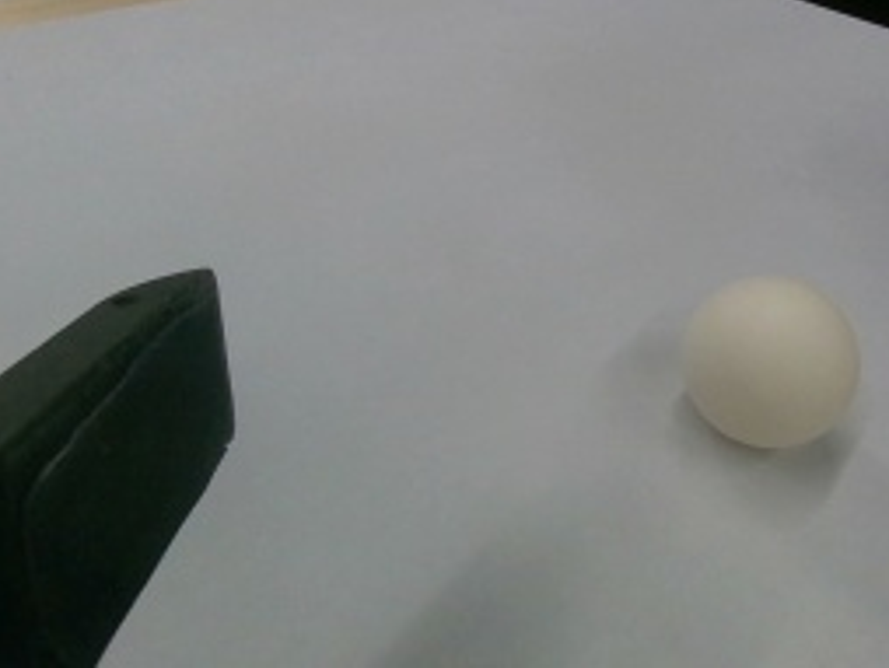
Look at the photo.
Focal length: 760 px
Give me the width of the cream-white ball, please. Tell me briefly.
=> The width of the cream-white ball is 1.5 in.
what is distance of the cream-white ball to the camera
Use a full sentence.
=> The image puts the cream-white ball at a depth of 6.4 in.
